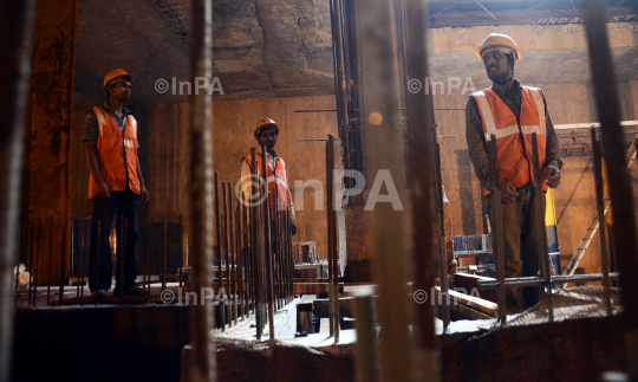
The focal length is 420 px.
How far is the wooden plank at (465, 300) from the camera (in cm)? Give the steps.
Endpoints: (435, 294), (497, 312)
Real span ≈ 39.7 cm
Apparent span = sqrt((497 - 435)^2 + (312 - 294)^2) = 65 px
Distance = focal length * real span / apparent span = 420 * 39.7 / 65 = 256.5 cm
